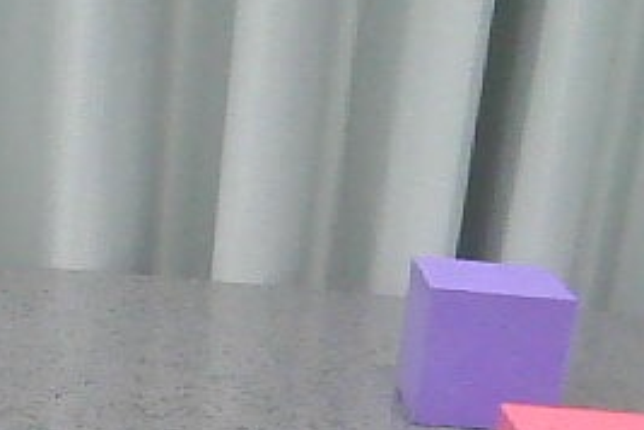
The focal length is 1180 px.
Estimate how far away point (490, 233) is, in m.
0.73
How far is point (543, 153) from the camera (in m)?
0.70
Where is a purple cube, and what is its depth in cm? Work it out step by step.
Position in the image: (488, 324)
Edge pixels: (478, 427), (495, 264)
Size in the image = √((495 - 478)² + (427 - 264)²) = 164 px
True size ≈ 7.3 cm
Depth = focal length · true size / size in the image = 1180 · 7.3 / 164 = 52.5 cm
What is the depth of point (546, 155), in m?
0.70
